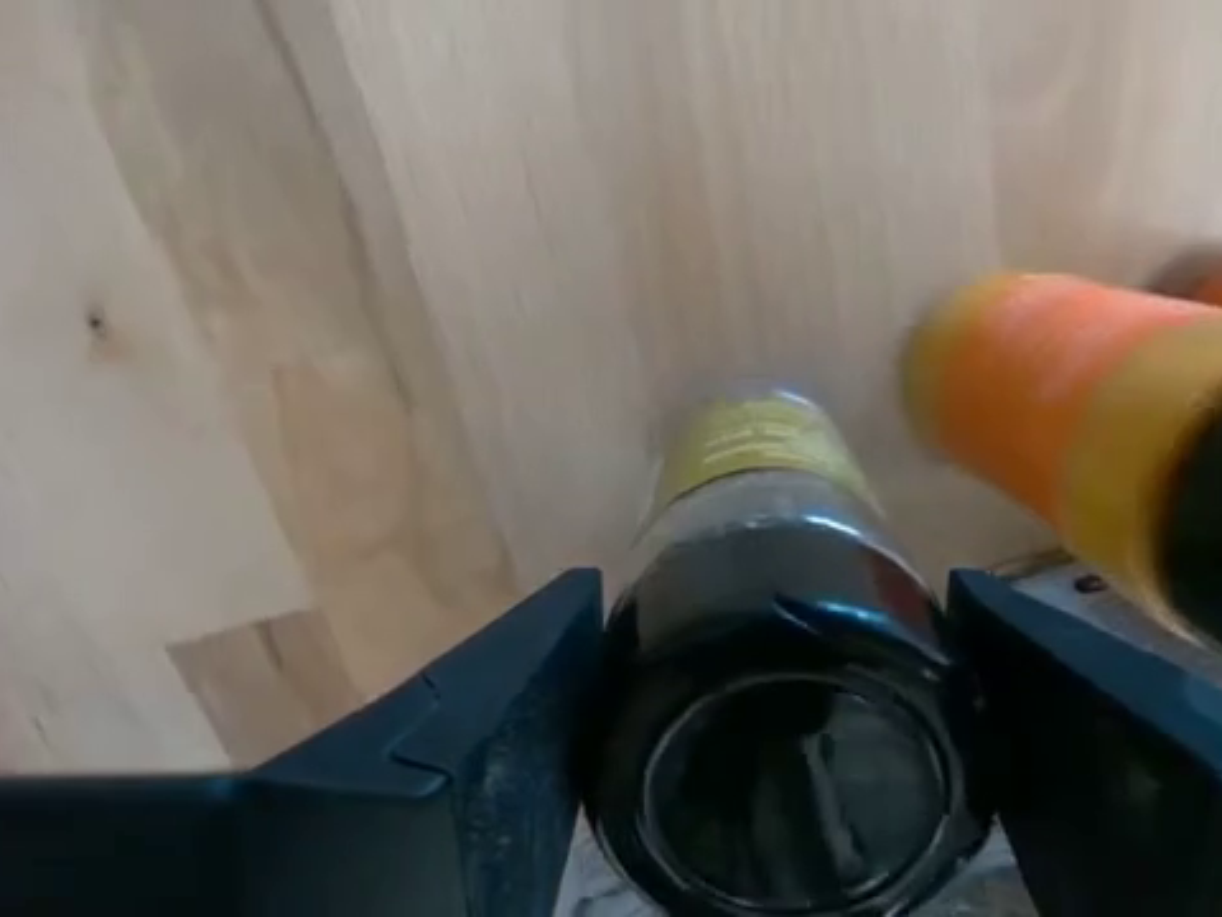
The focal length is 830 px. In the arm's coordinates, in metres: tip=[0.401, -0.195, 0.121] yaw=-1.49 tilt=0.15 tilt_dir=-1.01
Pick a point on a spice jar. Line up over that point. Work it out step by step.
Spice jar: at (775, 742)
Where the gripper would land: (778, 603)
Error right in the image ≈ -0.008 m
Error up in the image ≈ 0.002 m
Image right, in the arm's axes = (cos(yaw), sin(yaw)) = (cos(-1.49), sin(-1.49)) = (0.081, -0.997)
Image up, in the arm's axes = (-sin(yaw), cos(yaw)) = (0.997, 0.081)
Move = error right × image right + error up × image up = -0.008 × (0.081, -0.997) + 0.002 × (0.997, 0.081) = (0.001, 0.008) m
New position = tip + move = (0.401, -0.195) + (0.001, 0.008) = (0.402, -0.187) m
Length of the move = √(0.001² + 0.008²) = 0.008 m
Lined up before the move (within 0.02 m)? 0.008 < 0.02, so yes
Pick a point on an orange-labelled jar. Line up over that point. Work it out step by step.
Orange-labelled jar: at (1144, 434)
Where the gripper would land: (778, 603)
Error right in the image ≈ 0.053 m
Error up in the image ≈ 0.020 m
Image right, in the arm's axes = (cos(yaw), sin(yaw)) = (cos(-1.49), sin(-1.49)) = (0.081, -0.997)
Image up, in the arm's axes = (-sin(yaw), cos(yaw)) = (0.997, 0.081)
Move = error right × image right + error up × image up = 0.053 × (0.081, -0.997) + 0.020 × (0.997, 0.081) = (0.024, -0.051) m
New position = tip + move = (0.401, -0.195) + (0.024, -0.051) = (0.425, -0.246) m
Length of the move = √(0.024² + (-0.051)²) = 0.056 m
Lined up before the move (within 0.02 m)? 0.056 ≥ 0.02, so no
